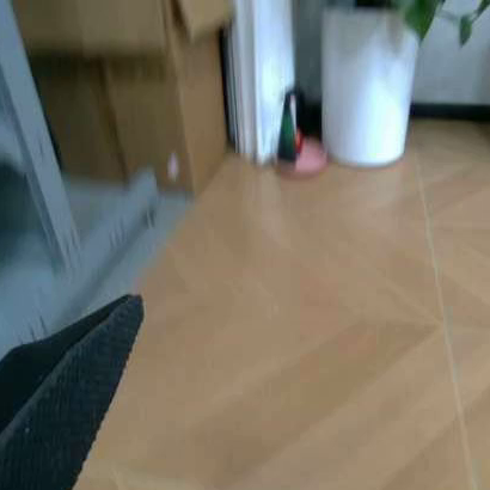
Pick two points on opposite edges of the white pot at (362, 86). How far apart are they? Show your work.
True span: about 33.0 cm
Edges: (323, 86), (411, 86)
Span in the image = 411 - 323 = 88 px
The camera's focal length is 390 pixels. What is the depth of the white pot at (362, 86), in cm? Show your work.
Distance from the camera = focal length * true span / span in the image = 390 * 33.0 / 88 = 146.2 cm
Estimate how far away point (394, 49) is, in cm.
135.2
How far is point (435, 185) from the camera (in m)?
1.410
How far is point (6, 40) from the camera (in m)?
0.728
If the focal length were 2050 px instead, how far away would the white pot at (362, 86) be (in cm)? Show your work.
Distance from the camera = focal length * true span / span in the image = 2050 * 33.0 / 88 = 768.8 cm
